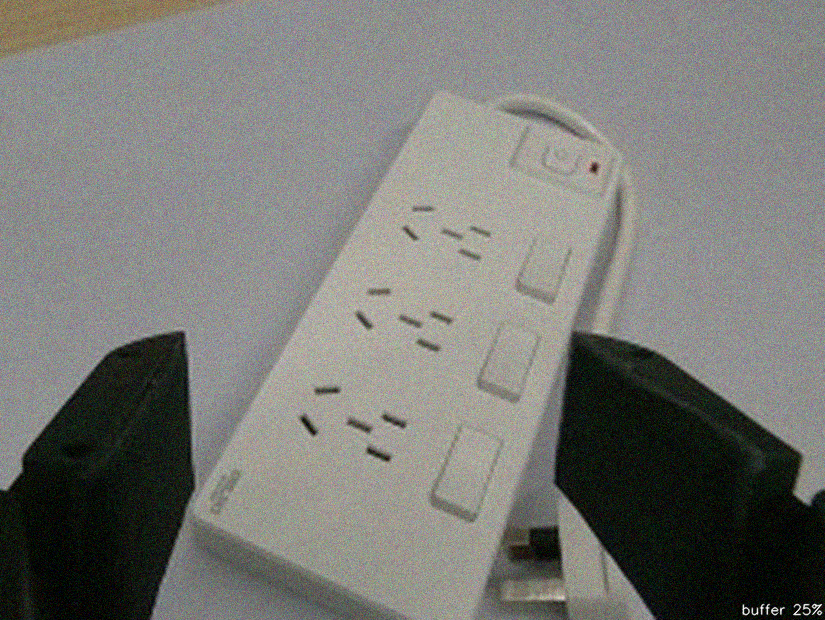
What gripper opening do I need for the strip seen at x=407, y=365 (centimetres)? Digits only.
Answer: 8.5
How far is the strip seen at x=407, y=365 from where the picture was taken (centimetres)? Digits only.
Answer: 23.2
